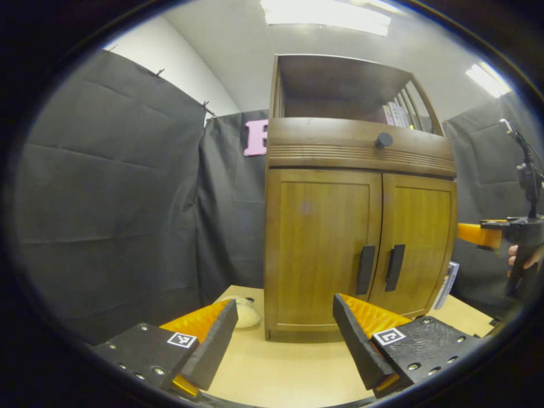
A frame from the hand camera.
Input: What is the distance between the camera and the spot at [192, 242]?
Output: 1.258 m
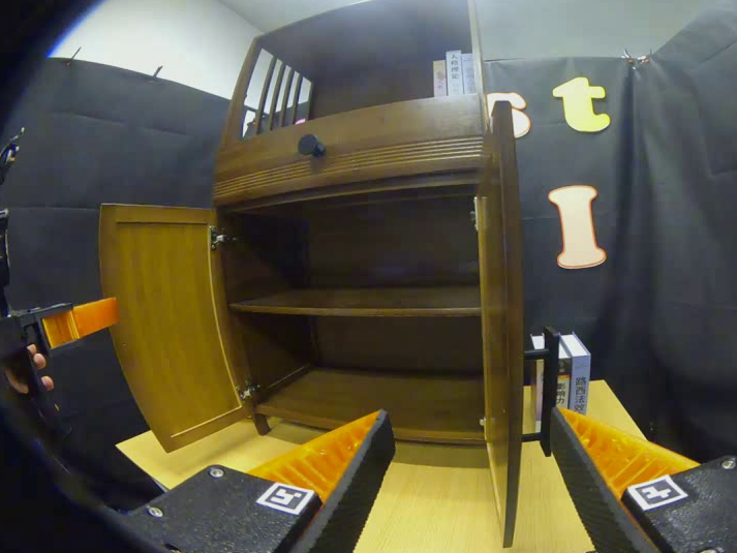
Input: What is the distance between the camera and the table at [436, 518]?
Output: 0.393 m
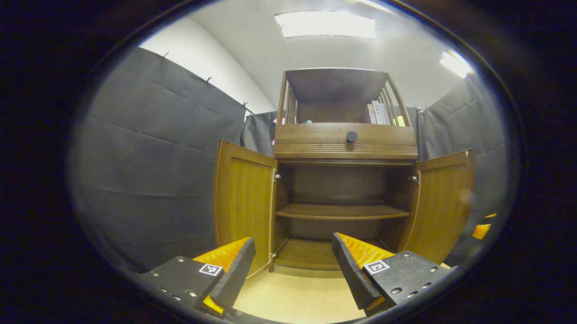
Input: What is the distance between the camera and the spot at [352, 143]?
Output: 0.372 m
